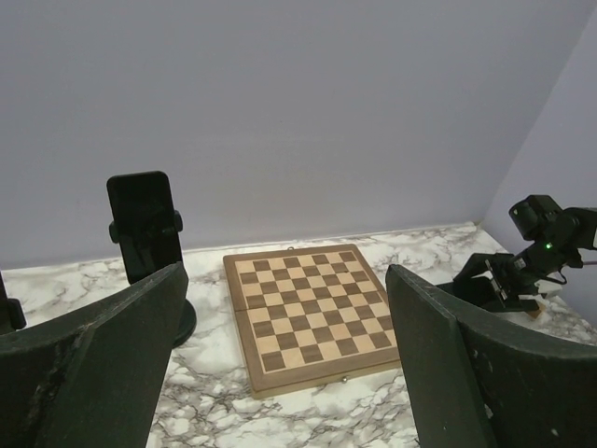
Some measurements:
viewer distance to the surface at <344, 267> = 74.1 cm.
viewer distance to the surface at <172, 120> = 59.2 cm.
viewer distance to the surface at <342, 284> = 69.9 cm.
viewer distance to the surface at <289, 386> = 52.6 cm.
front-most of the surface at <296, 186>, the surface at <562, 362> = The surface at <562, 362>.
